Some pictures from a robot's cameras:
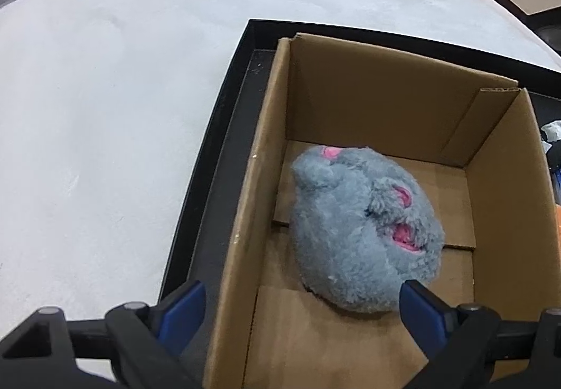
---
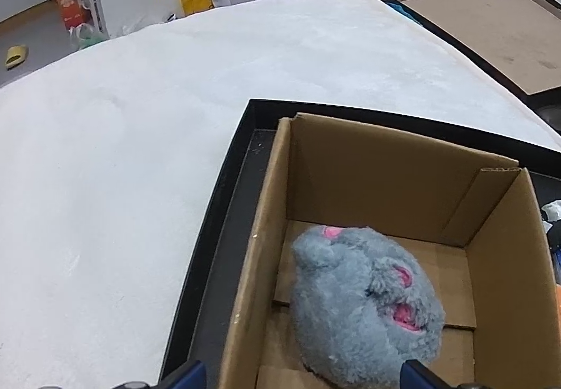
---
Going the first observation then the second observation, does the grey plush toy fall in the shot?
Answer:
Yes
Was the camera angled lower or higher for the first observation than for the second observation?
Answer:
Lower
